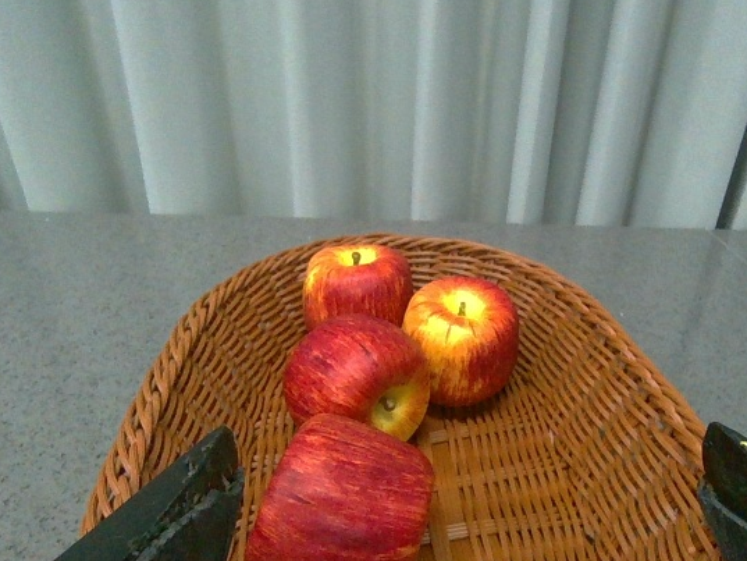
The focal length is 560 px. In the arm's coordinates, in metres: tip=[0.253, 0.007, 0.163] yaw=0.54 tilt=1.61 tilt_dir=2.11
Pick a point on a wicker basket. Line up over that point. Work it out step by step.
Wicker basket: pixel (579, 503)
Going straight down, the gripper lands: below the image
Gap right in the image ≈ 0.078 m
Gap up in the image ≈ 0.113 m
Image right, in the arm's axes = (cos(yaw), sin(yaw)) = (cos(0.54), sin(0.54)) = (0.858, 0.514)
Image up, in the arm's axes = (-sin(yaw), cos(yaw)) = (-0.514, 0.858)
Move = gap right * image right + gap up * image up = 0.078 * (0.858, 0.514) + 0.113 * (-0.514, 0.858) = (0.009, 0.137) m
New position = tip + move = (0.253, 0.007) + (0.009, 0.137) = (0.262, 0.144) m
Distance to move = sqrt(0.009^2 + 0.137^2) = 0.137 m
Lined up already (within 0.02 m)? 0.137 >= 0.02, so no
